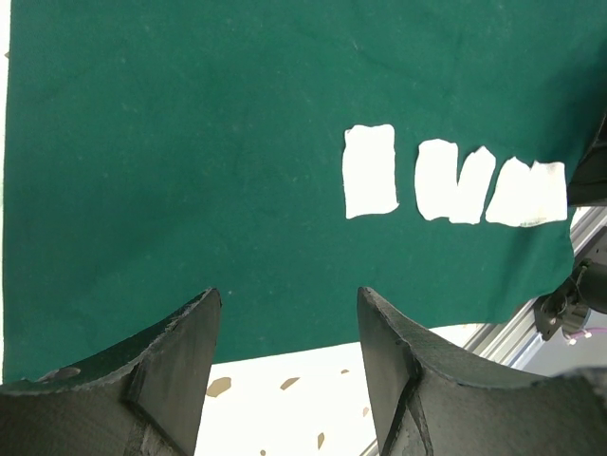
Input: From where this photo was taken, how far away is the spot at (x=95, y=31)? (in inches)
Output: 7.1
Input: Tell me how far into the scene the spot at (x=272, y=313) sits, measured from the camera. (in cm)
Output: 26.7
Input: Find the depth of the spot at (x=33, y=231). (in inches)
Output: 7.2
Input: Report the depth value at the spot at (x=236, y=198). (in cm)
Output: 23.6
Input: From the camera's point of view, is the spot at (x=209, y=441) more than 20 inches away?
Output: nope
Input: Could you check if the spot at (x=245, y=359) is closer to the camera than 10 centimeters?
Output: nope
